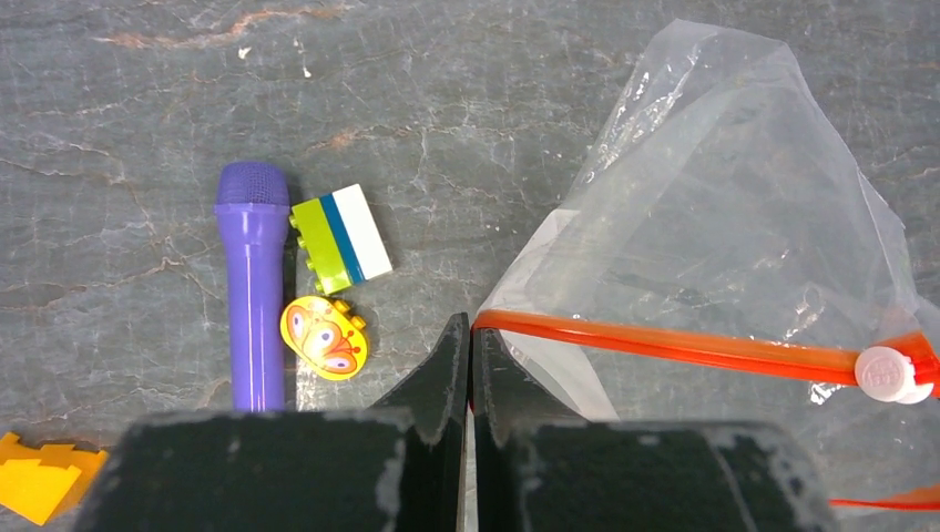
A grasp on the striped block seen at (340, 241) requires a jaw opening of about 0.05 m.
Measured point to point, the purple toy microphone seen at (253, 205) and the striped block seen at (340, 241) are 0.06 m apart.
